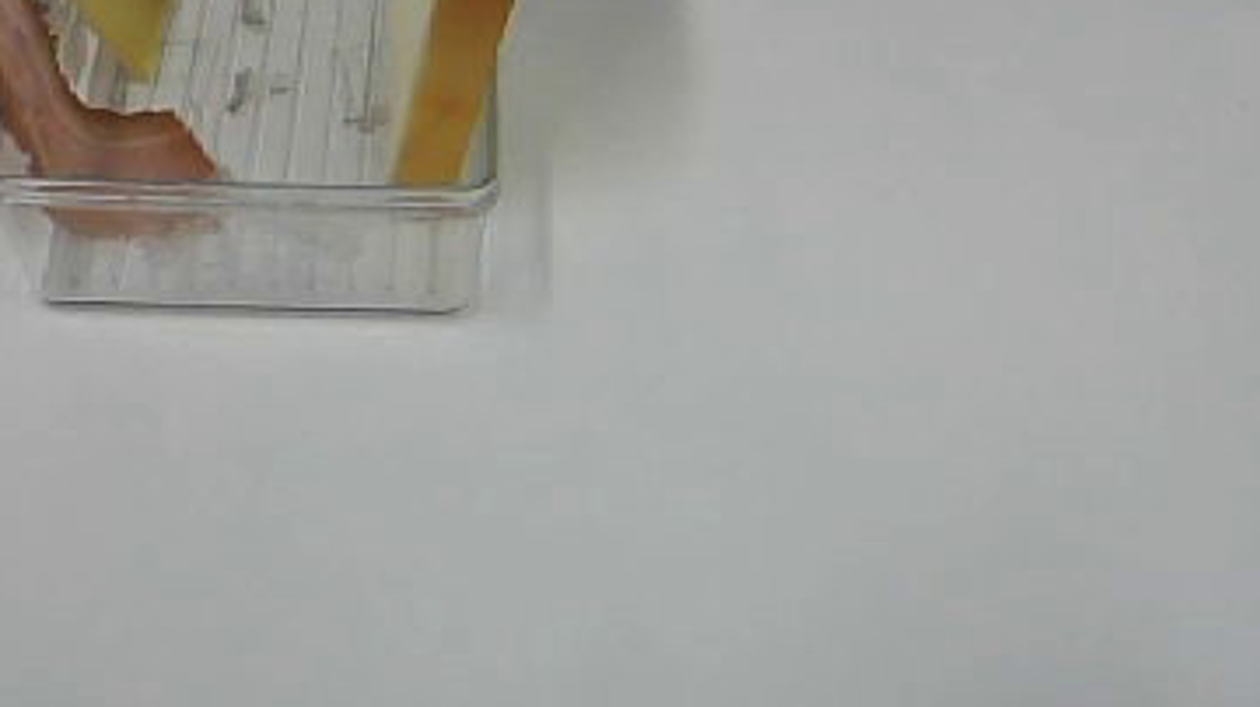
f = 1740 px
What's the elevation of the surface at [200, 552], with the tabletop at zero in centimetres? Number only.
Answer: 0.0
